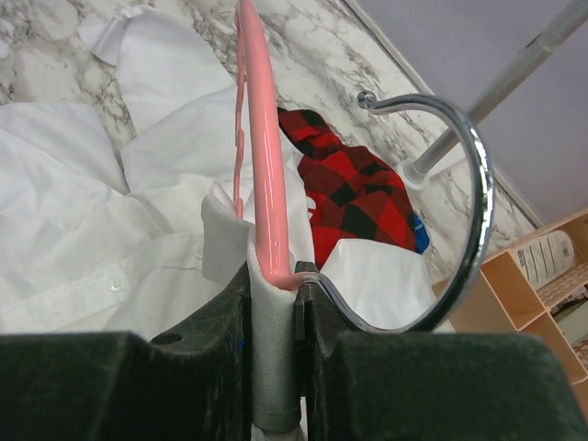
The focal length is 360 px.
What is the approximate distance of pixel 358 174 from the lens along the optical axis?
0.396 m

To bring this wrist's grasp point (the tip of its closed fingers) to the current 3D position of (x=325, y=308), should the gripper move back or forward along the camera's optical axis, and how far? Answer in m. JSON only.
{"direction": "back", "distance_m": 0.057}

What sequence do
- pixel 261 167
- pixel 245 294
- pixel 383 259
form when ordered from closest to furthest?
pixel 245 294
pixel 261 167
pixel 383 259

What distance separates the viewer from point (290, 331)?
0.326 feet

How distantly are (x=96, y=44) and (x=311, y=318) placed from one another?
545mm

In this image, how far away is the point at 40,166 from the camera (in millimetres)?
334

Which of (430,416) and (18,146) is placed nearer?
(430,416)

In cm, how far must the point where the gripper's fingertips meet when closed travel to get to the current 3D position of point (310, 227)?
17.9

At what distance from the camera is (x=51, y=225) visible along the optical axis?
260 mm

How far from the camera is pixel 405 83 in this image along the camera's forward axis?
68.8 cm

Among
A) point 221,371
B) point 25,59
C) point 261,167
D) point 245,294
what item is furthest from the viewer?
point 25,59

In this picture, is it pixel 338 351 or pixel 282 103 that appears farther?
pixel 282 103

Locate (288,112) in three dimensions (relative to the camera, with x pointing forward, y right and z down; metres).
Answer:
(0.460, -0.009, -0.140)

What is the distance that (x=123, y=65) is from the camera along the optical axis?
477mm

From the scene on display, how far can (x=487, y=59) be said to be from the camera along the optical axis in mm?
616

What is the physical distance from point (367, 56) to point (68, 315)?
0.650 m

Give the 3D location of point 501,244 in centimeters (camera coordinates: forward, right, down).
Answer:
(58.5, 33.5, 3.7)

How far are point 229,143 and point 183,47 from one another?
21.7cm

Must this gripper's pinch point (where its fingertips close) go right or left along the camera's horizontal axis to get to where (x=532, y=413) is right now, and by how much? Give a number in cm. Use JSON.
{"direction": "right", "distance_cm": 2.7}

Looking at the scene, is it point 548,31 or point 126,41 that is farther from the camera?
point 126,41

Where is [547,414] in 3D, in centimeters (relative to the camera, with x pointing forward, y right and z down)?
(3.0, 2.1, 1.6)

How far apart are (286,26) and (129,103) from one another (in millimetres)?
330

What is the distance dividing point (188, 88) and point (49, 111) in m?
0.188

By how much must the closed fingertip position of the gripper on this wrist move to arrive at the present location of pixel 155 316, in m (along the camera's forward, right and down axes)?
(0.088, -0.086, 0.044)

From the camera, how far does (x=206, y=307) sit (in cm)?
9.4

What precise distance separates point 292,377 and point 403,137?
22.87 inches

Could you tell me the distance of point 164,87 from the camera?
488 millimetres
